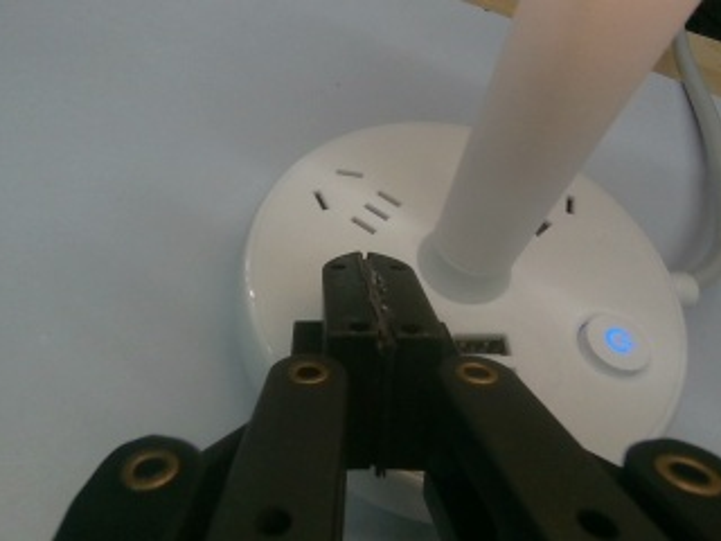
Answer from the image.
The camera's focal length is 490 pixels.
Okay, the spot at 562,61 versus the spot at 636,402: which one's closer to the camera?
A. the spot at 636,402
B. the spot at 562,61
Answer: B. the spot at 562,61
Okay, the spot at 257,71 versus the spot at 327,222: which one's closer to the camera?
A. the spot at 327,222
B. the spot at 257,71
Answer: A. the spot at 327,222
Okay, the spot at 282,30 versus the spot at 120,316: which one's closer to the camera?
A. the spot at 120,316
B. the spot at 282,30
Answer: A. the spot at 120,316
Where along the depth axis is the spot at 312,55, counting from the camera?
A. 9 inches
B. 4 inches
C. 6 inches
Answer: A. 9 inches
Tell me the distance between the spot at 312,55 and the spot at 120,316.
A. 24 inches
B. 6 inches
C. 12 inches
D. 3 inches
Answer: B. 6 inches
